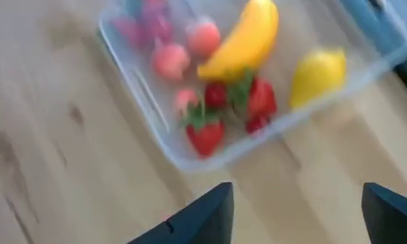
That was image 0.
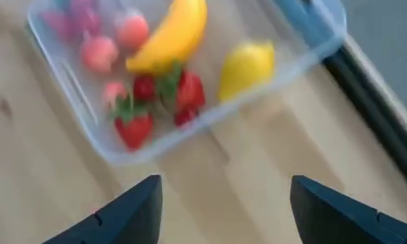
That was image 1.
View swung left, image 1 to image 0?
yes

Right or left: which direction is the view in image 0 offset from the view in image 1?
left

